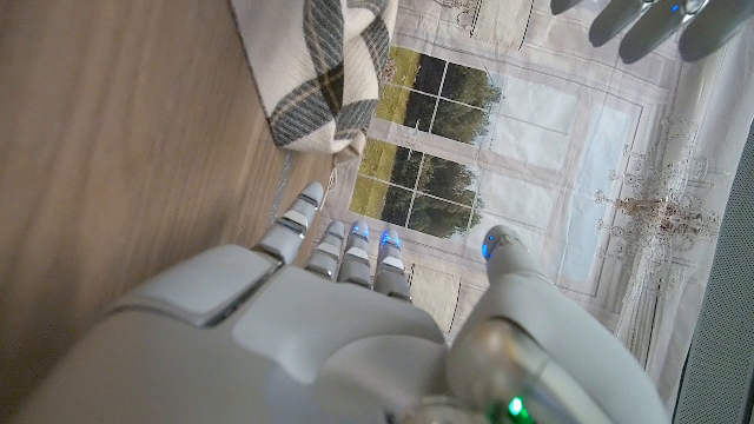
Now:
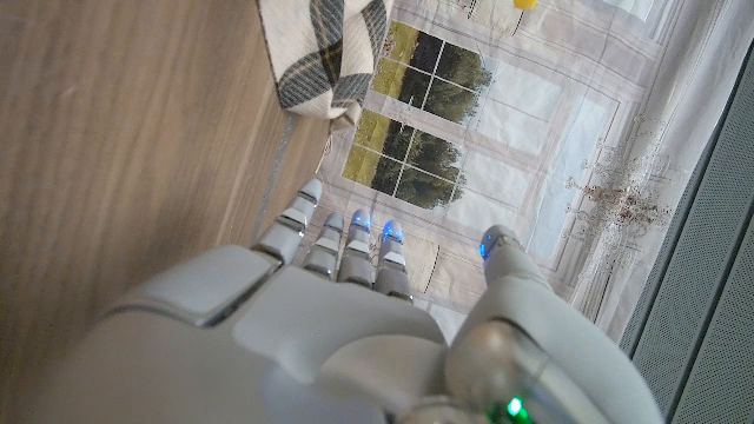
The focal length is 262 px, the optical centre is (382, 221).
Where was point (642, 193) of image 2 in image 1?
[682, 201]
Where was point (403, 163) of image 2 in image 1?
[414, 190]
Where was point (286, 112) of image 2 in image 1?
[283, 150]
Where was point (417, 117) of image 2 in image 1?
[425, 141]
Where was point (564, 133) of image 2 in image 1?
[587, 144]
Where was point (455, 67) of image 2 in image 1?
[461, 87]
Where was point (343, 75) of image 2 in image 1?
[346, 104]
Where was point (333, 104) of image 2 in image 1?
[337, 136]
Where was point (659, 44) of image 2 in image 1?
[677, 43]
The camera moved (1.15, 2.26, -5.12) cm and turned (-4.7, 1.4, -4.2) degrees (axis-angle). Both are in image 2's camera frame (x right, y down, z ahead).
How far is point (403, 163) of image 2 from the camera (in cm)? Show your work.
Match in image 1: (414, 190)
Lens distortion: small
With the camera's turn undone = (414, 190) rotated by (4.7, -1.4, 4.2) degrees = (411, 170)
Parallax in x = 411 - 403 = 8 px, too small to triangulate
Depth ≈ 60.5 cm
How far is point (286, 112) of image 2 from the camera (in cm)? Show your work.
Match in image 1: (283, 150)
Lens distortion: small, but non-square pixels can throw off triangulation
Depth ≈ 30.4 cm
